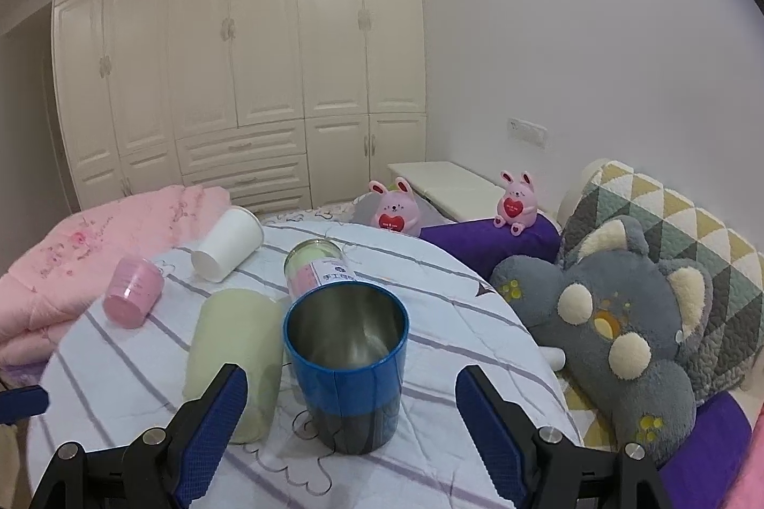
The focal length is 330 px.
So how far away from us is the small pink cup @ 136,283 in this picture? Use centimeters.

32

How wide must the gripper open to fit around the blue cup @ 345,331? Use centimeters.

6

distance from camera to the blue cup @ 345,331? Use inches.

8

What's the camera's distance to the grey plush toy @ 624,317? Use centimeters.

48

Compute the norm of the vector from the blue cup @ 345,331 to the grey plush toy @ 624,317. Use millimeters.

622

